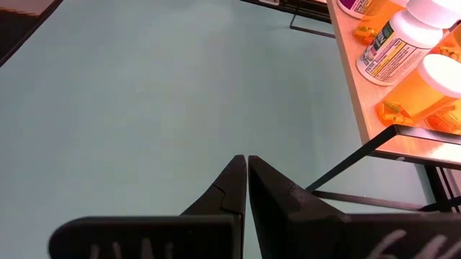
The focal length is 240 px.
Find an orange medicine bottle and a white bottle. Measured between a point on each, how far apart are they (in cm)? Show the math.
Orange medicine bottle: pixel (425, 93), depth ~ 20.2 cm
White bottle: pixel (408, 36), depth ~ 22.3 cm
Offset across the image ~ 5.8 cm
Depth offset = 22.3 - 20.2 = 2.1 cm
Straight-line distance = sqrt(offset across the image**2 + depth offset**2) = sqrt(5.8**2 + 2.1**2) = 6.2 cm
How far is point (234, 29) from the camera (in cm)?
52.3
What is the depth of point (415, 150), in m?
0.231
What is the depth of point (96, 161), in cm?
32.1
